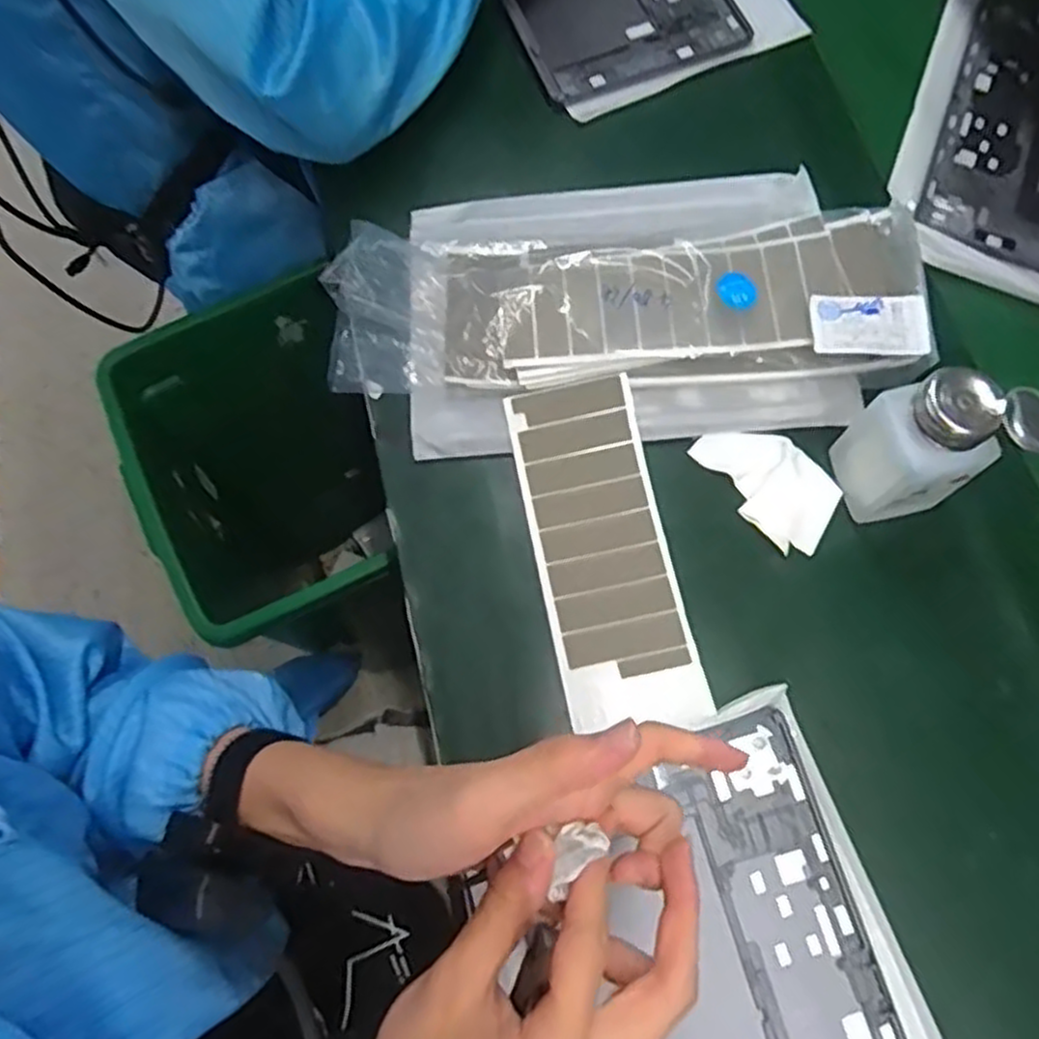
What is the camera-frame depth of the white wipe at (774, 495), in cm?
46.4
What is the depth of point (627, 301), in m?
0.468
